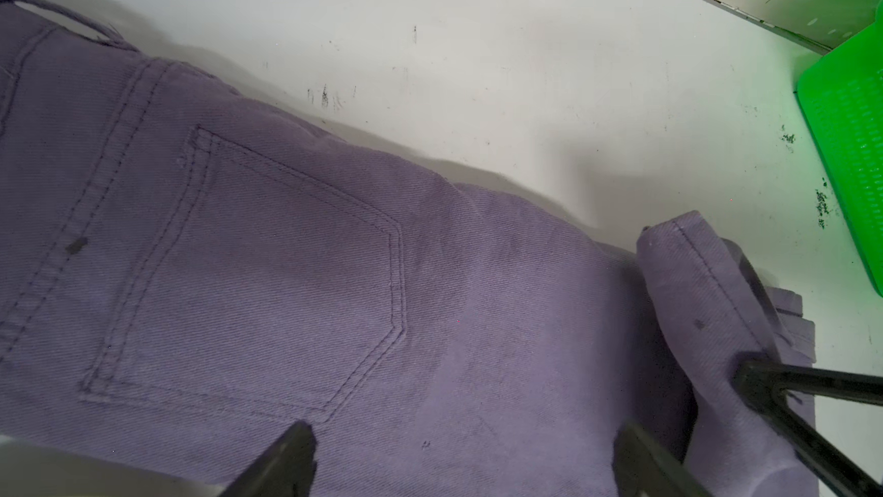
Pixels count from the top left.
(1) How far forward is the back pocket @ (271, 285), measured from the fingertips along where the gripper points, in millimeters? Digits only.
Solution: 92
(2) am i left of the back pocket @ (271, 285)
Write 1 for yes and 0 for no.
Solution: 0
